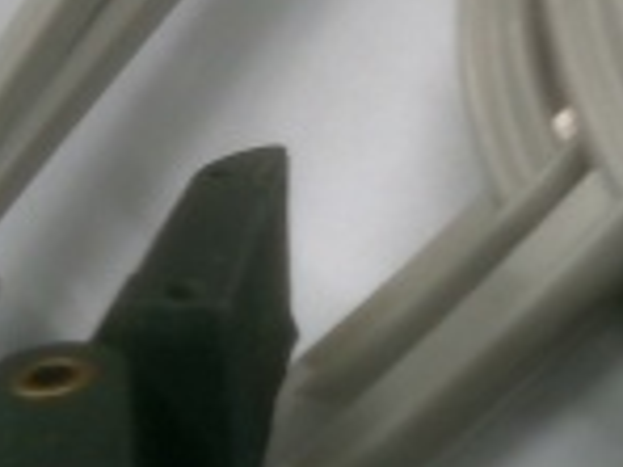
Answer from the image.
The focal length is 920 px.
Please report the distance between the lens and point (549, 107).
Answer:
It's 10.6 centimeters away.
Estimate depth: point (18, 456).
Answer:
It's 6.4 centimeters away.
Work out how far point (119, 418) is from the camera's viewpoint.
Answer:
Roughly 6.6 centimeters from the viewpoint.
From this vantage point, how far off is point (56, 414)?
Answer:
It's about 6.7 centimeters away.
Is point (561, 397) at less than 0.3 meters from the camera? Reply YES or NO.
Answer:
YES
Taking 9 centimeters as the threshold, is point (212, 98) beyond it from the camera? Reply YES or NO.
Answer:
YES
